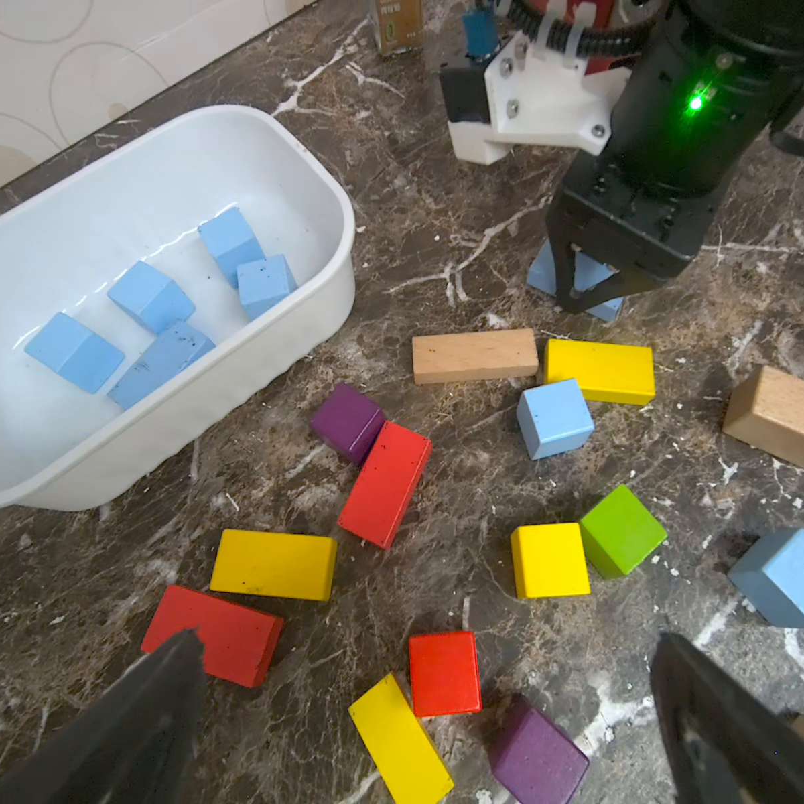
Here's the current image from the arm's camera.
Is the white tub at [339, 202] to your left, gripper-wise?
Yes
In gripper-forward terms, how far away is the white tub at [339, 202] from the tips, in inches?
Close to 8.4 inches.
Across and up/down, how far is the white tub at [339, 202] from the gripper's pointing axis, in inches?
The gripper should go 2.0 inches left and 2.6 inches up.
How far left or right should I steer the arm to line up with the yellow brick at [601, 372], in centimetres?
Best guess: 10.1 centimetres right.
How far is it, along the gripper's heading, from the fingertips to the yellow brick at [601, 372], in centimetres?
It's 17.9 centimetres.
